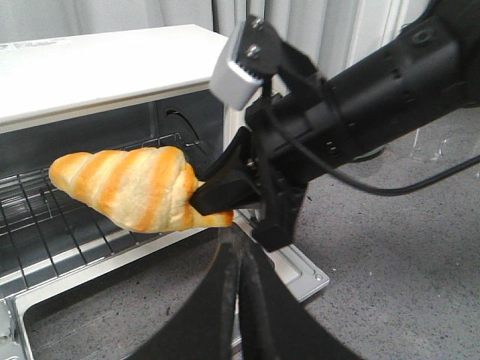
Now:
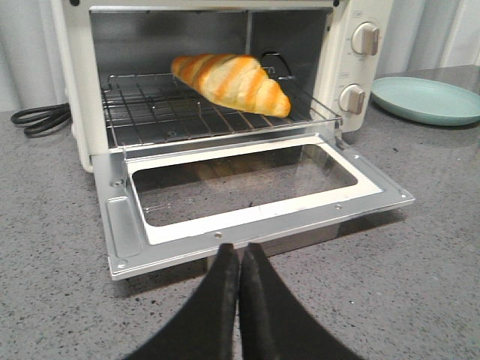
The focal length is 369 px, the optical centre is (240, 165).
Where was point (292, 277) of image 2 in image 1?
out of view
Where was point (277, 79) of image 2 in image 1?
[185, 146]
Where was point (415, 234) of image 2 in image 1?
[333, 311]
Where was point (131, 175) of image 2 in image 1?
[22, 316]
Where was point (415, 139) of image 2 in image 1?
[326, 180]
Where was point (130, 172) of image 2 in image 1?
[20, 313]
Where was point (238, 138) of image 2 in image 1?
hidden
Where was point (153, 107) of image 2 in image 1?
[47, 195]
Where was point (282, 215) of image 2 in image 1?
hidden
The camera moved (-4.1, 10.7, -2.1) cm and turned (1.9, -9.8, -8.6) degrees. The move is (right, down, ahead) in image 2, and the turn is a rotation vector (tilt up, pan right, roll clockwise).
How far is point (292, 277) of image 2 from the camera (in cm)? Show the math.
Match in image 1: out of view, so can't triangulate
Depth by eye ~ 31.2 cm
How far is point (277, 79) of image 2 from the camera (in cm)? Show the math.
Match in image 1: (185, 146)
Lens distortion: small
Corrected for the turn = (185, 146) rotated by (-1.9, 9.8, 8.6) degrees = (251, 155)
Parallax in y = 155 - 79 = 76 px
Pixels from centre = 155 - 165 = -10 px
Depth = (focal length * move down - pixels from centre * move ahead) / parallax = (369 * 10.7 - (-10) * (-2.1)) / 76 = (3948.3 - 21) / 76 = 3927.3 / 76 = 51.7 cm
